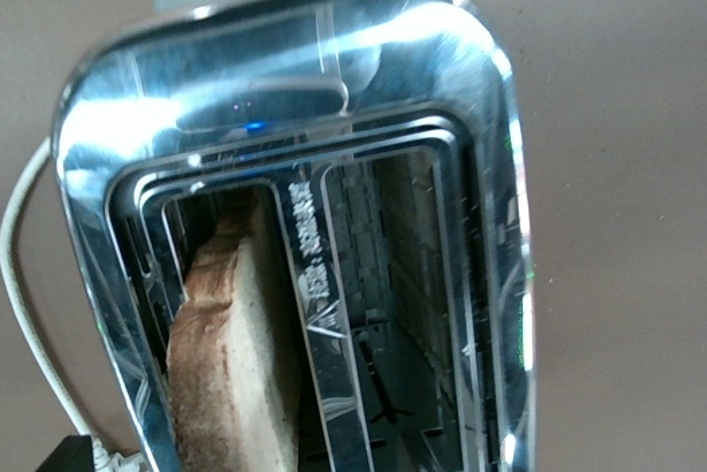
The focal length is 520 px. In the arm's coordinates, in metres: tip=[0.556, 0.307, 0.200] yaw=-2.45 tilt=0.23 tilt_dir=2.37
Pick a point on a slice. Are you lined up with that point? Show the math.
Slice: at (230, 354)
Spot straight below the gripper: (248, 446)
Gap right in the picture ~ -0.003 m
Gap up in the picture ~ 0.035 m
Picture right, in the arm's axes = (cos(yaw), sin(yaw)) = (cos(-2.45), sin(-2.45)) = (-0.770, -0.638)
Picture up, in the arm's axes = (-sin(yaw), cos(yaw)) = (0.638, -0.770)
Move = gap right * picture right + gap up * picture up = -0.003 * (-0.770, -0.638) + 0.035 * (0.638, -0.770) = (0.025, -0.025) m
Goal = tip + move = (0.556, 0.307) + (0.025, -0.025) = (0.581, 0.282) m
Length of the move = sqrt(0.025**2 + (-0.025)**2) = 0.035 m
Lined up (within 0.02 m)? 0.035 >= 0.02, so no
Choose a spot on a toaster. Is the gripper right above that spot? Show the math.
Toaster: at (347, 96)
Spot straight below the gripper: (248, 446)
Gap right in the picture ~ 0.033 m
Gap up in the picture ~ 0.104 m
Picture right, in the arm's axes = (cos(yaw), sin(yaw)) = (cos(-2.45), sin(-2.45)) = (-0.770, -0.638)
Picture up, in the arm's axes = (-sin(yaw), cos(yaw)) = (0.638, -0.770)
Move = gap right * picture right + gap up * picture up = 0.033 * (-0.770, -0.638) + 0.104 * (0.638, -0.770) = (0.041, -0.101) m
Goal = tip + move = (0.556, 0.307) + (0.041, -0.101) = (0.597, 0.206) m
Length of the move = sqrt(0.041**2 + (-0.101)**2) = 0.109 m
Lined up (within 0.02 m)? 0.109 >= 0.02, so no
